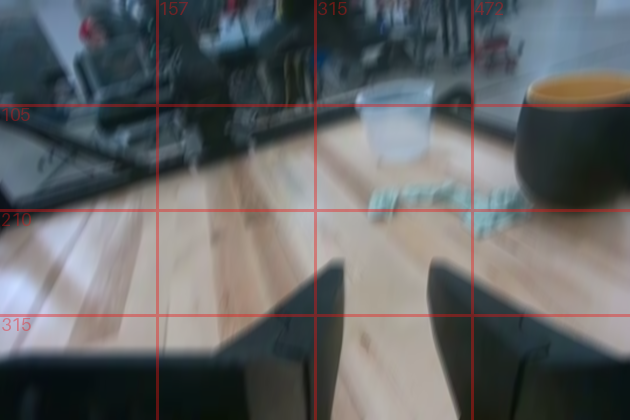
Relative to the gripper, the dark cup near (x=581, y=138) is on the right.
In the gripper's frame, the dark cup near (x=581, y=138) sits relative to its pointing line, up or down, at 0.005 m up.
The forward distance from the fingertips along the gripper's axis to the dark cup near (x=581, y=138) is 0.210 m.
